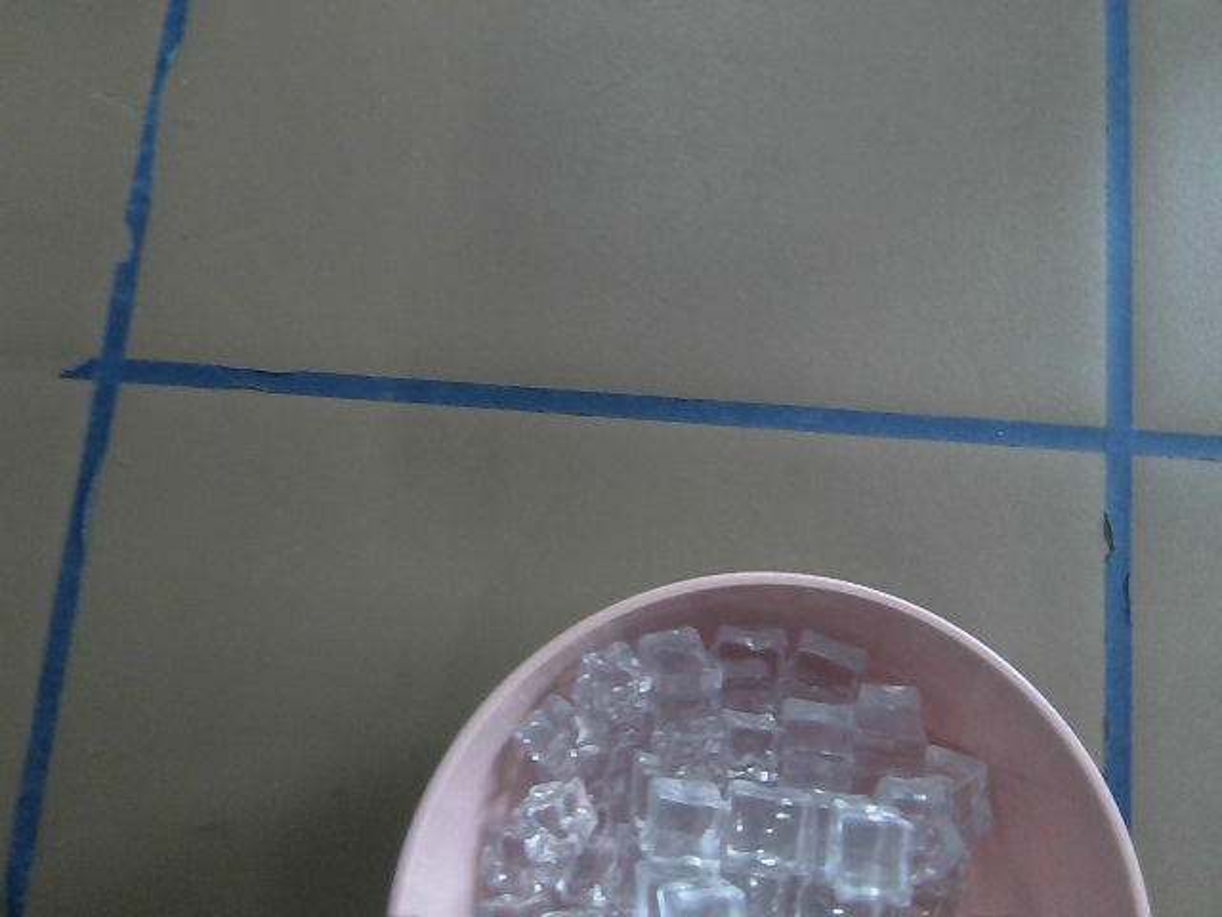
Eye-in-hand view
depth reading for the ice @ <825, 669>	293mm
the ice @ <825, 669> width (real)	23mm
